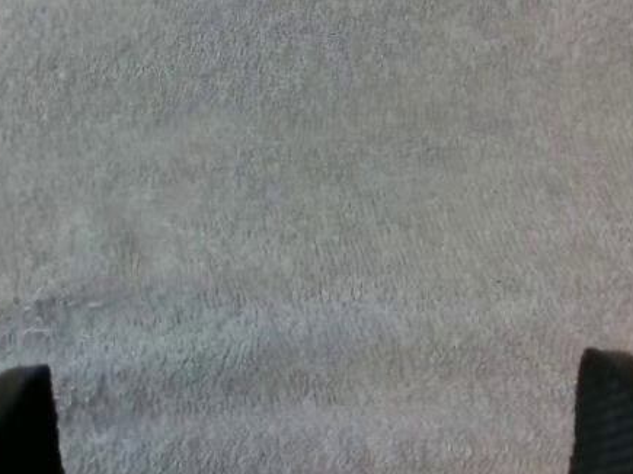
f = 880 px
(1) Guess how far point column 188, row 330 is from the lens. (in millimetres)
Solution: approx. 308 millimetres
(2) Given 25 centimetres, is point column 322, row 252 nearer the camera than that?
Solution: no
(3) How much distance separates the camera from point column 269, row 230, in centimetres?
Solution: approx. 32 centimetres
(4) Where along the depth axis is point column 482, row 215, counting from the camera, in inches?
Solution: approx. 12 inches
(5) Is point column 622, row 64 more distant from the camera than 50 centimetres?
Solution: no
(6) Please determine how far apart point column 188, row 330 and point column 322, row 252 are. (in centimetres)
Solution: approx. 5 centimetres
